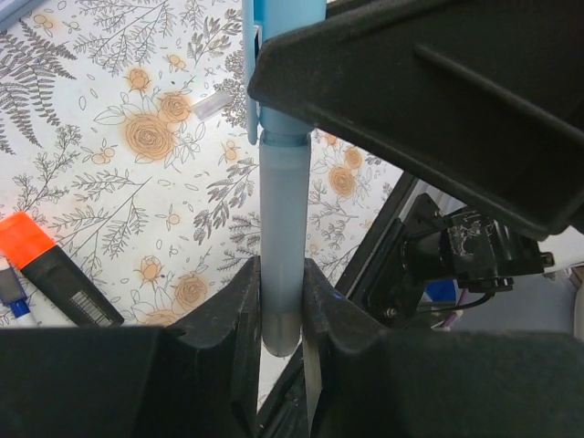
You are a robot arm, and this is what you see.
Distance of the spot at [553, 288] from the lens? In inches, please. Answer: 25.3 inches
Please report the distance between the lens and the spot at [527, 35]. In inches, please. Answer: 3.0 inches
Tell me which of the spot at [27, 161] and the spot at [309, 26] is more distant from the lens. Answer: The spot at [27, 161]
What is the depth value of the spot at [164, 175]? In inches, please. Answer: 12.4 inches
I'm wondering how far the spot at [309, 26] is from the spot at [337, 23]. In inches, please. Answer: 0.2 inches
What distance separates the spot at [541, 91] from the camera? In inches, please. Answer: 3.2 inches
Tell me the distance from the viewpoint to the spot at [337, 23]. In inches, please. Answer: 2.9 inches
